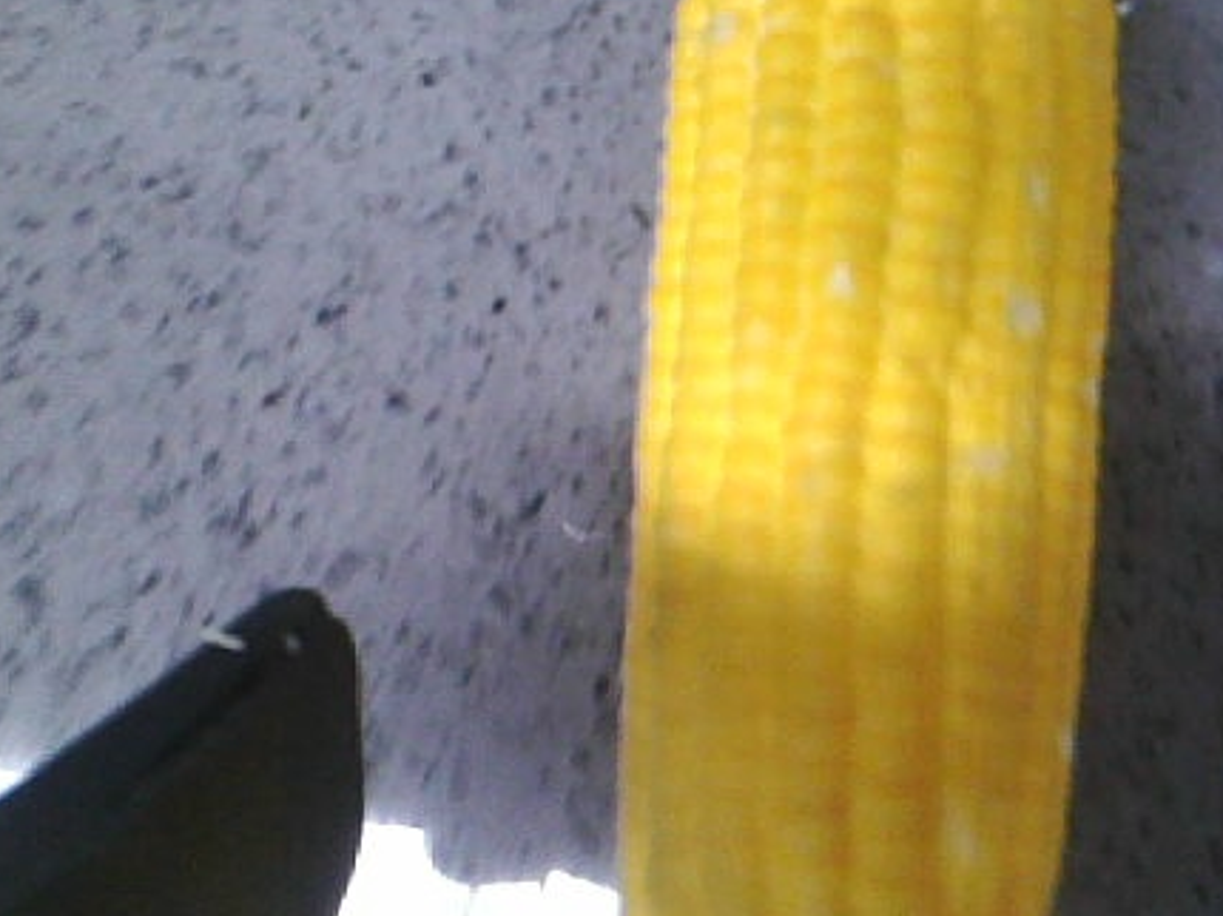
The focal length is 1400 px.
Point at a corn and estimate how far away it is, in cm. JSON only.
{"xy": [880, 300], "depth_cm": 13.3}
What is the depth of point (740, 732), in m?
0.130
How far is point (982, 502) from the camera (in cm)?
13.2
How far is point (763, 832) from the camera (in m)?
0.128
